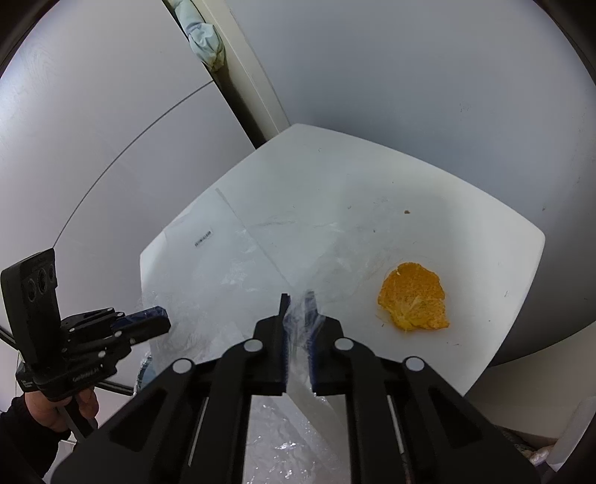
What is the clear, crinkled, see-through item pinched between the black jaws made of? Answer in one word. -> Plastic
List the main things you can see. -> table, plastic bag, orange peel, grippers, hand
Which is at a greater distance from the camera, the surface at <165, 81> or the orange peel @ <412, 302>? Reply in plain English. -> For the surface at <165, 81> versus the orange peel @ <412, 302>, the deeper object is the surface at <165, 81>.
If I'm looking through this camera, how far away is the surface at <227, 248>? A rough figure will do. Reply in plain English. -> The image puts the surface at <227, 248> at a depth of 245 mm.
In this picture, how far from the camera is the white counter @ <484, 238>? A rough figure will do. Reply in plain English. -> The image puts the white counter @ <484, 238> at a depth of 143 mm.
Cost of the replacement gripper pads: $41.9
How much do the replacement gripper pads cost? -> $41.9
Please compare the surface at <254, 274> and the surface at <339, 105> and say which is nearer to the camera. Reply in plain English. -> Of the surface at <254, 274> and the surface at <339, 105>, nearest the camera position is the surface at <254, 274>.
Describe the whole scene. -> A black gripper holds a clear plastic bag over a white surface with rounded corners. A piece of orange peel lies on the right side of the surface. At the left, a person's hand holds another black gripping device.
